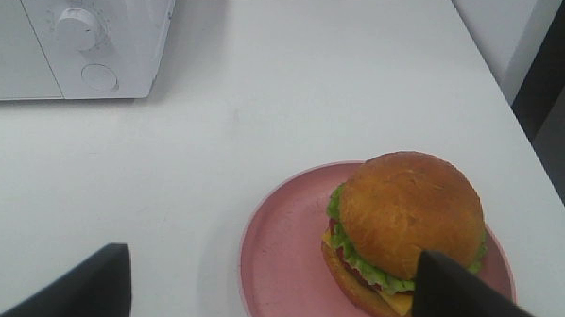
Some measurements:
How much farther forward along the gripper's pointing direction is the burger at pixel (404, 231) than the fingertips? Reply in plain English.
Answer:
Approximately 167 millimetres.
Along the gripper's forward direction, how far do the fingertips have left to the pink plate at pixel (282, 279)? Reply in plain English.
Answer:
218 millimetres.
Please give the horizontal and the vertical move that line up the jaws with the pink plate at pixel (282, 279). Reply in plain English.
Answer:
Move 8 millimetres to the right and 155 millimetres down.
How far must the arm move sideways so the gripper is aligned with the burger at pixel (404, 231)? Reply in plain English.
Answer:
About 86 millimetres to the right, I think.
